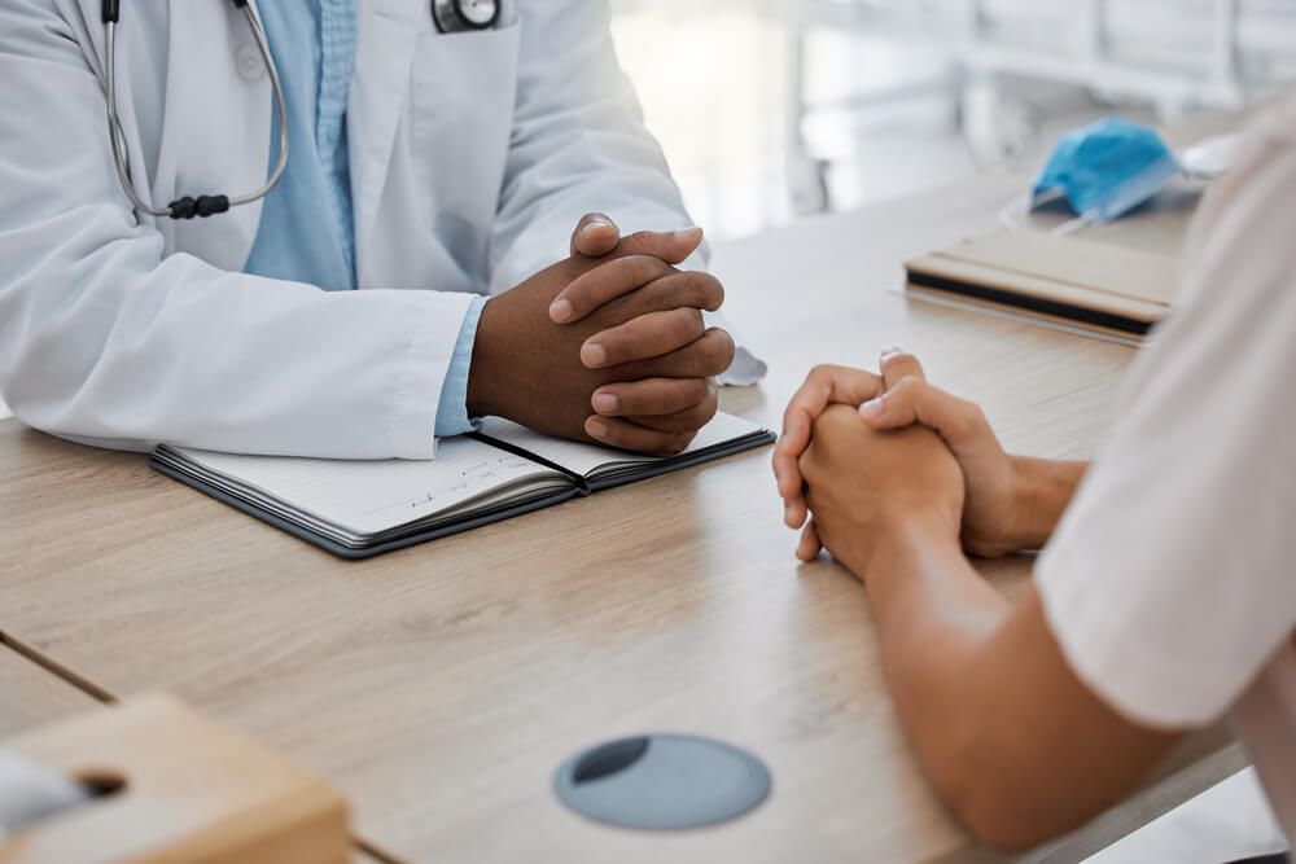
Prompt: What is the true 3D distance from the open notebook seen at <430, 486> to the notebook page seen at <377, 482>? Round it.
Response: 3 cm

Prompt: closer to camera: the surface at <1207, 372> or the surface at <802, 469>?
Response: The surface at <1207, 372>

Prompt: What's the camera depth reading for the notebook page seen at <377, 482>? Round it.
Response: 118 cm

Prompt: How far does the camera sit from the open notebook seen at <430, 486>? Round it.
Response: 116 cm

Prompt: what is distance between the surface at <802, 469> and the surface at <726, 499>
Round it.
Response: 6 cm

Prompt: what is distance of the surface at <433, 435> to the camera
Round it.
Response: 120 cm

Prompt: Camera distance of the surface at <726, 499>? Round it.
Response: 118 cm

